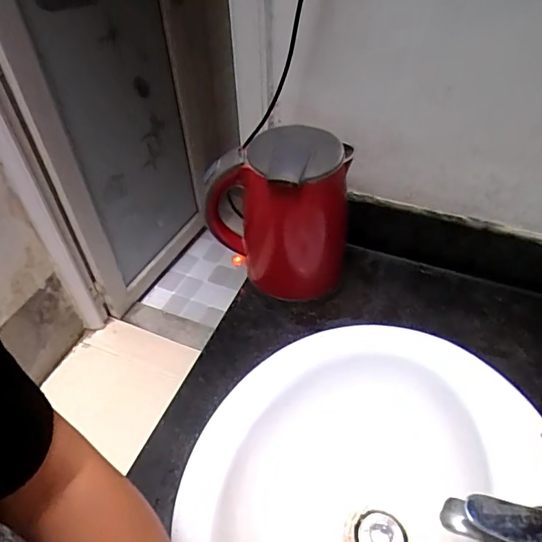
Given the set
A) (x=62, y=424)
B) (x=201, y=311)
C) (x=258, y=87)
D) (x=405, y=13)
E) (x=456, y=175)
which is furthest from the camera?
(x=201, y=311)

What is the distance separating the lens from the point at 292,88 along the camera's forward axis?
79.0 cm

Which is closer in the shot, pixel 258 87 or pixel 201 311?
pixel 258 87

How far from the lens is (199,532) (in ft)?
1.847

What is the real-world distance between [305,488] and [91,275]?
3.215 feet

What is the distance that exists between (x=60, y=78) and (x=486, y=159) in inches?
39.46

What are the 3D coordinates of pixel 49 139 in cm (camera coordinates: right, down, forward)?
(-51.3, -30.3, 111.0)

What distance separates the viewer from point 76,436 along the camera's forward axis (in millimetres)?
327

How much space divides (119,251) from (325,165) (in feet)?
4.216

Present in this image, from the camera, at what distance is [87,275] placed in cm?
139.8

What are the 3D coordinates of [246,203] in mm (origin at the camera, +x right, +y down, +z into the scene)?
(-35, -96, 683)

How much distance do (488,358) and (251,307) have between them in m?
0.348

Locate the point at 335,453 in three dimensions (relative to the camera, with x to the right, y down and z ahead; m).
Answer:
(0.092, 0.260, 0.683)

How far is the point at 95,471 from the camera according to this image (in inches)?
12.82

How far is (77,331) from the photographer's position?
1.482 metres

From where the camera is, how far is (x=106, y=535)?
1.035ft

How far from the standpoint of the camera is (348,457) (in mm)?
682

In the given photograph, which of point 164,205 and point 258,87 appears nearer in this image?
point 258,87

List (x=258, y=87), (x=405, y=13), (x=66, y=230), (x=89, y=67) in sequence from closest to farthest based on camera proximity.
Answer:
(x=405, y=13), (x=258, y=87), (x=89, y=67), (x=66, y=230)

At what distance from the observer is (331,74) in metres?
0.671

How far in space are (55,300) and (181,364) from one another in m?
0.407

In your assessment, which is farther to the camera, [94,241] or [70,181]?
[94,241]

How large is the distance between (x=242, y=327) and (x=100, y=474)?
40.1 centimetres
